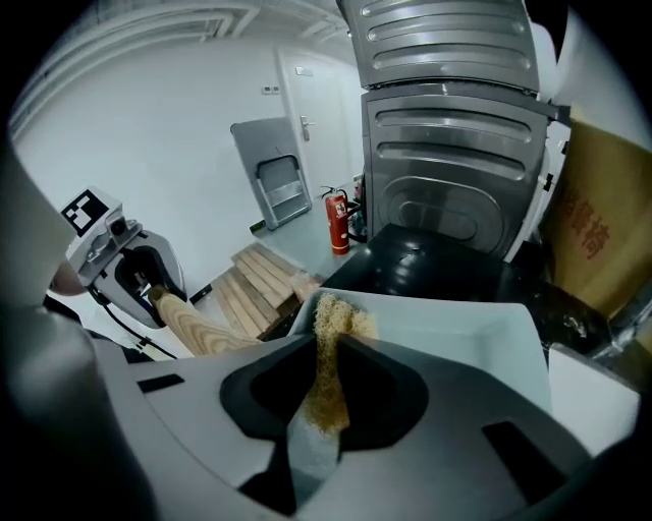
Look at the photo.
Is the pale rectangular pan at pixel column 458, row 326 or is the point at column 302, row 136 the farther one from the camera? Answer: The point at column 302, row 136.
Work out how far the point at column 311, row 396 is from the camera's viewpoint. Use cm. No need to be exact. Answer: About 9 cm.
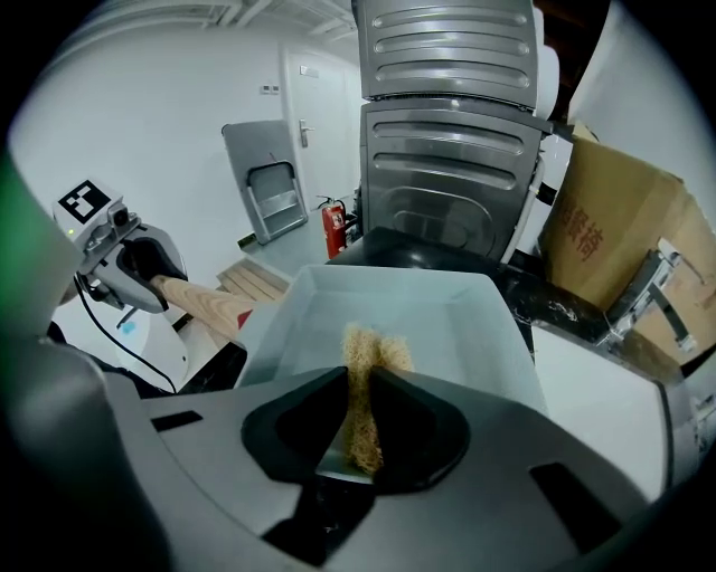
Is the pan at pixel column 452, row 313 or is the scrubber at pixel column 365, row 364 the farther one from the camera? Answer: The pan.
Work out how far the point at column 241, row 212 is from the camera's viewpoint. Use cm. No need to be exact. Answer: About 136 cm.
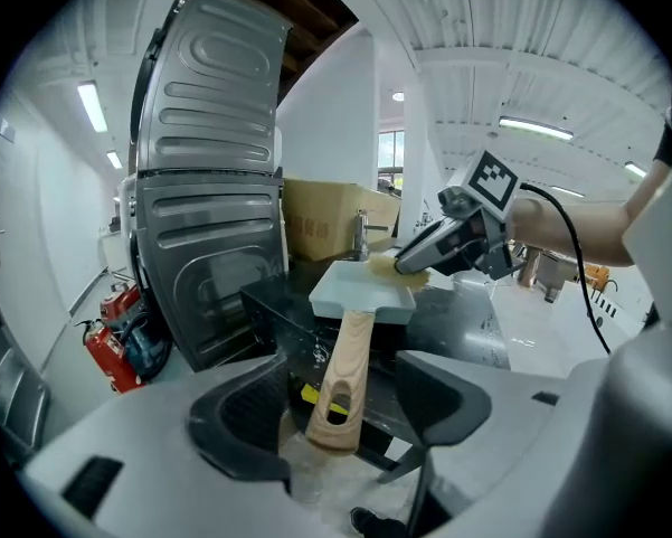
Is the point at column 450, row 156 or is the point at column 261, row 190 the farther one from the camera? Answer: The point at column 450, row 156.
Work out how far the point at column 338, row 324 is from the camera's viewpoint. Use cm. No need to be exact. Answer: About 25 cm.
